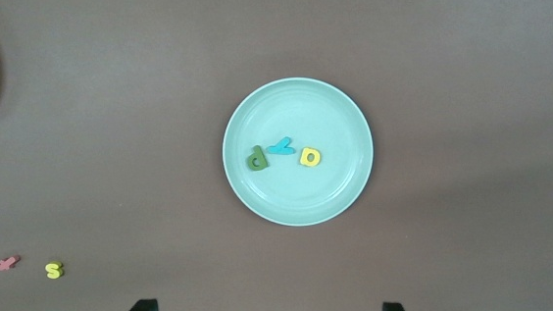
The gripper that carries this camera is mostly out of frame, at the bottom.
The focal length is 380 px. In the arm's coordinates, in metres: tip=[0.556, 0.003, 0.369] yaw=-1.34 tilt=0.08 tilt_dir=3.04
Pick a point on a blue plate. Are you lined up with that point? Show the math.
Blue plate: at (297, 146)
Going straight down, the gripper lands at: (295, 163)
Error right in the image ≈ 0.004 m
Error up in the image ≈ 0.024 m
Image right, in the arm's axes = (cos(yaw), sin(yaw)) = (cos(-1.34), sin(-1.34)) = (0.229, -0.973)
Image up, in the arm's axes = (-sin(yaw), cos(yaw)) = (0.973, 0.229)
Move = error right × image right + error up × image up = 0.004 × (0.229, -0.973) + 0.024 × (0.973, 0.229) = (0.024, 0.002) m
Target = tip + move = (0.556, 0.003) + (0.024, 0.002) = (0.580, 0.005) m
Distance to move = √(0.024² + 0.002²) = 0.024 m
Lined up (within 0.02 m)? 0.024 ≥ 0.02, so no
